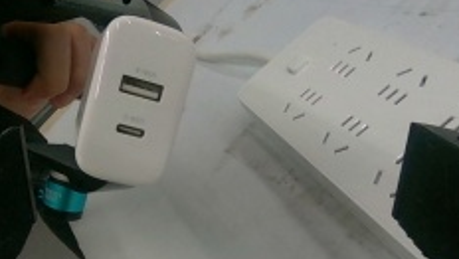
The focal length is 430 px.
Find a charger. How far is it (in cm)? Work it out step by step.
Pixel: (143, 56)
Opposite edges: (111, 181), (153, 25)
Apparent span = sqrt((153 - 111)^2 + (181 - 25)^2) = 162 px
True span: about 4.6 cm
Distance = focal length * true span / apparent span = 430 * 4.6 / 162 = 12.2 cm
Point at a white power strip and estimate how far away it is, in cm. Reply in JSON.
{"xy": [341, 91], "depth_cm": 25.0}
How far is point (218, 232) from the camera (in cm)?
28.3
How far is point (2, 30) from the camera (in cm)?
20.4
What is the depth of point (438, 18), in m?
0.279
